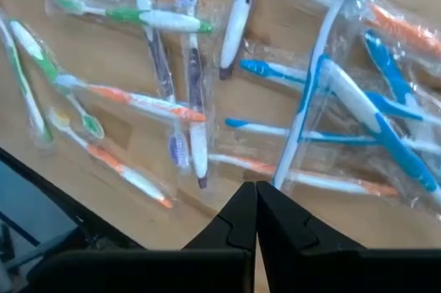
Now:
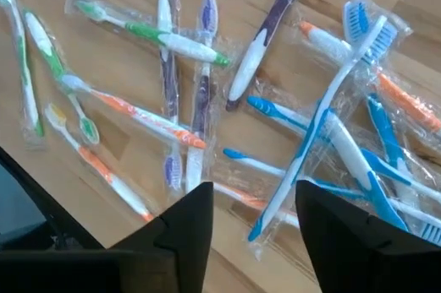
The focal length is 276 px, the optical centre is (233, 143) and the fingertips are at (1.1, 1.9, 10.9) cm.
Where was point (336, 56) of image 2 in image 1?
out of view
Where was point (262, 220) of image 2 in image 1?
[275, 183]
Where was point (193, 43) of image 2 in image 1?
[175, 15]
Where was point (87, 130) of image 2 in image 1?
[91, 126]
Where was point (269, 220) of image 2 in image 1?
[281, 182]
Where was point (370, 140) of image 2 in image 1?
[373, 81]
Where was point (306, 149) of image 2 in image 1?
[306, 103]
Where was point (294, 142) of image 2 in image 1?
[294, 99]
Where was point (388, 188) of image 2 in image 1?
[399, 128]
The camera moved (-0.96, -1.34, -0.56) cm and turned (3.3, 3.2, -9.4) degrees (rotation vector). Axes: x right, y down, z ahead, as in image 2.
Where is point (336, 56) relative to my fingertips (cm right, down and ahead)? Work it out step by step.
Match in image 1: out of view, so can't triangulate
Depth ≈ 18.8 cm
Right of the camera = (x - centre x) · depth / focal length = (336 - 233) · 18.8 / 276 = 7.0 cm
Down from the camera = (y - centre y) · depth / focal length = (56 - 143) · 18.8 / 276 = -5.9 cm
From the fingertips = (right, down, depth) - fingertips = (7.0, -5.9, 18.8) - (1.1, 1.9, 10.9) = (5.9, -7.8, 7.9) cm
Between the fingers? no
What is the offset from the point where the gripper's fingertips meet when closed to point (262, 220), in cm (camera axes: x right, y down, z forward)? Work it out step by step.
Match in image 1: (275, 183)
Lens distortion: small
With the camera's turn undone = (275, 183) rotated by (-3.3, -3.2, 9.4) degrees = (251, 204)
Parallax in y = 204 - 220 = -16 px
Pixels from centre = 204 - 143 = 61 px
Depth = (focal length · move down - pixels from centre · move ahead) / parallax = (276 · (-1.34) - 61 · (-0.56)) / (-16) = (-369.84 - (-34.16)) / (-16) = -335.68 / (-16) = 21.0 cm
Right of the camera ≈ 2.3 cm
Down from the camera ≈ 6.0 cm
From the fingertips = (right, down, depth) - fingertips = (2.3, 6.0, 21.0) - (1.1, 1.9, 10.9) = (1.2, 4.1, 10.1) cm
Between the fingers? no
